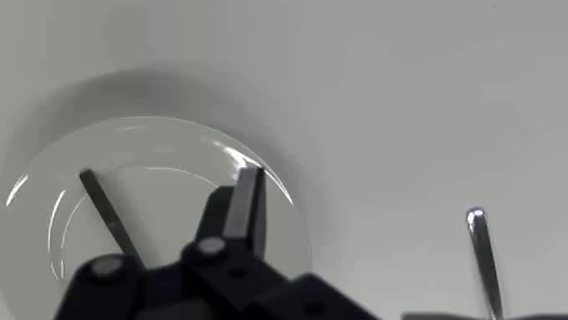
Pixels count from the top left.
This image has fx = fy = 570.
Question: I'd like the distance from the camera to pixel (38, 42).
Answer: About 44.3cm from the camera.

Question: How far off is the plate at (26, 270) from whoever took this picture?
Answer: Looks like 48.9cm.

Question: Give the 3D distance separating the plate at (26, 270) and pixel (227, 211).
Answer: Around 41.5cm, point to point.

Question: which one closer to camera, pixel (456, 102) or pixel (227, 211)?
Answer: Closer: pixel (227, 211)

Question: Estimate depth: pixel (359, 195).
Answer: 48.6cm or so.

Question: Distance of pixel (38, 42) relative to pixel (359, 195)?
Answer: Straight line: 28.3cm.

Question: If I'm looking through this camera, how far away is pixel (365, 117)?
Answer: Roughly 46.3cm.

